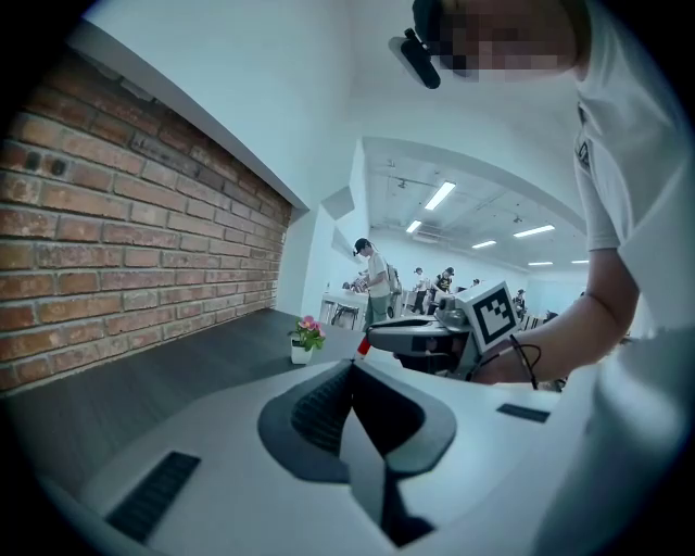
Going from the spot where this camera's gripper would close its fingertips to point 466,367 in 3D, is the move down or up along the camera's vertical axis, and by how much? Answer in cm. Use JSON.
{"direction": "down", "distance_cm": 5.3}

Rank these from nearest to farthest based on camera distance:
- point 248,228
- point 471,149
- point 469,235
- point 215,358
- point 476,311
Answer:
point 476,311, point 215,358, point 248,228, point 471,149, point 469,235

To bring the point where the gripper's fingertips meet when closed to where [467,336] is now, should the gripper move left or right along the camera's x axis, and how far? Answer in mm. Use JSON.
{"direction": "right", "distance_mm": 127}

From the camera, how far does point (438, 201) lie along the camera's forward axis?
9.827ft

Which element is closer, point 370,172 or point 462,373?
point 462,373

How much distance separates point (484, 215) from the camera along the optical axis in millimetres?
3135

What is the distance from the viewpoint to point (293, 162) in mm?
680

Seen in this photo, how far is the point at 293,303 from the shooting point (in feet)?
3.416

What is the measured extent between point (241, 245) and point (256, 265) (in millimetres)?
159

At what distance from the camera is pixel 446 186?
7.768 ft

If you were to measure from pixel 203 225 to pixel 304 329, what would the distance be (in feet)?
1.686

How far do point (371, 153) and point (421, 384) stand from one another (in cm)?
165.3

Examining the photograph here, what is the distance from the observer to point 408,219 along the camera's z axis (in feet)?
14.646

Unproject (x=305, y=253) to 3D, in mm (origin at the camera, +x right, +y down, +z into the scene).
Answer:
(-269, -155, 1018)

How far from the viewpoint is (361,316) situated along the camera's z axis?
6.074 feet

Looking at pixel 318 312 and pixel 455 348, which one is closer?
pixel 455 348

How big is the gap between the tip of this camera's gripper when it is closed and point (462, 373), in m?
0.158

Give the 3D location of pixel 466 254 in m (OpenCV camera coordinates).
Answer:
(3.456, -0.679, 4.147)

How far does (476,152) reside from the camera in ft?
2.979

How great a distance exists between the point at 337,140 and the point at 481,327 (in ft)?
4.331

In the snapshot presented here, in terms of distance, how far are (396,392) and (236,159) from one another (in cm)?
82.8

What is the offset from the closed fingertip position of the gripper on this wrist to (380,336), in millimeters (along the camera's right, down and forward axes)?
(35, 23, 96)

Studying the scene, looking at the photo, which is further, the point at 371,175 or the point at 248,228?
the point at 371,175

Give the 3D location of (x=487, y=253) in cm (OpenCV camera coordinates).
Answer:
(415.6, -72.8, 400.2)

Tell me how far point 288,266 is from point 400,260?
395.0 centimetres

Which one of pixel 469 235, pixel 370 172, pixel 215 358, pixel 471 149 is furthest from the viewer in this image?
pixel 469 235

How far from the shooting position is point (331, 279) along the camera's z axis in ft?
7.968
